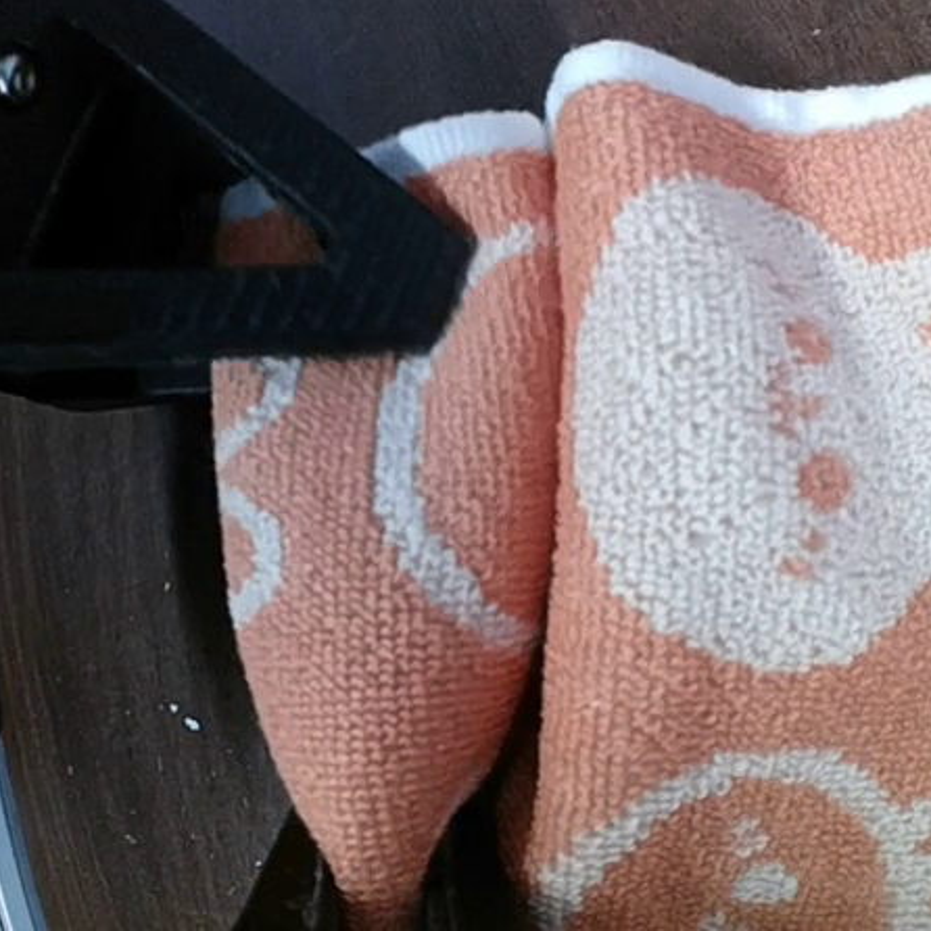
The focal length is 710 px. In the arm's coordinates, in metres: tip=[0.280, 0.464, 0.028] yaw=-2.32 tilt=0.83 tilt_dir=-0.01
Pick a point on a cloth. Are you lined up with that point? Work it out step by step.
Cloth: pixel (694, 487)
Going straight down, the gripper lands at: (446, 774)
Gap right in the picture ~ 0.046 m
Gap up in the picture ~ 0.043 m
Picture right, in the arm's axes = (cos(yaw), sin(yaw)) = (cos(-2.32), sin(-2.32)) = (-0.681, -0.732)
Picture up, in the arm's axes = (-sin(yaw), cos(yaw)) = (0.732, -0.681)
Move = gap right * picture right + gap up * picture up = 0.046 * (-0.681, -0.732) + 0.043 * (0.732, -0.681) = (0.000, -0.063) m
Goal = tip + move = (0.280, 0.464) + (0.000, -0.063) = (0.280, 0.401) m
Distance to move = sqrt(0.000**2 + (-0.063)**2) = 0.063 m
Lined up (within 0.02 m)? 0.063 >= 0.02, so no
